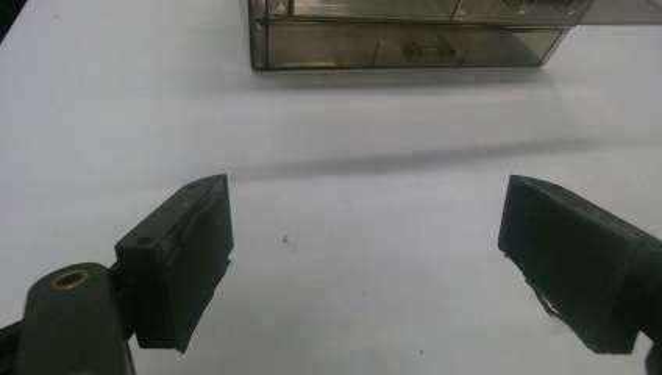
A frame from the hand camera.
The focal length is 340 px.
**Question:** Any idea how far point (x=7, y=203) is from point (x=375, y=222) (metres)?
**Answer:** Point (x=375, y=222) lies at a distance from point (x=7, y=203) of about 0.162 m.

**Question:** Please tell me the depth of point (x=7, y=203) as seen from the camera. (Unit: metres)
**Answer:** In this image, the depth of point (x=7, y=203) is roughly 0.144 m.

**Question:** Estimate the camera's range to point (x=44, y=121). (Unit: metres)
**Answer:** The image puts point (x=44, y=121) at a depth of 0.174 m.

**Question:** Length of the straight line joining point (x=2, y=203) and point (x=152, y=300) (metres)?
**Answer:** The 3D distance between point (x=2, y=203) and point (x=152, y=300) comes to 0.133 m.

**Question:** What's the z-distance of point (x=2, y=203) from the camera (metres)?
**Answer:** From the viewpoint of this photo, point (x=2, y=203) is 0.144 m away.

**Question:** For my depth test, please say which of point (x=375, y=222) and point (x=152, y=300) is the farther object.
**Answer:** Checking point (x=375, y=222) against point (x=152, y=300), the farther from the camera turns out to be point (x=375, y=222).

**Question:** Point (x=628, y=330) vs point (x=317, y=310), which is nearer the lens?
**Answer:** Depth-wise, of point (x=628, y=330) and point (x=317, y=310), the nearer is point (x=628, y=330).

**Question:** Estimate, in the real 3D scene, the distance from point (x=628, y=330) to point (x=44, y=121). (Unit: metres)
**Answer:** A straight line from point (x=628, y=330) to point (x=44, y=121) would be 0.242 m long.

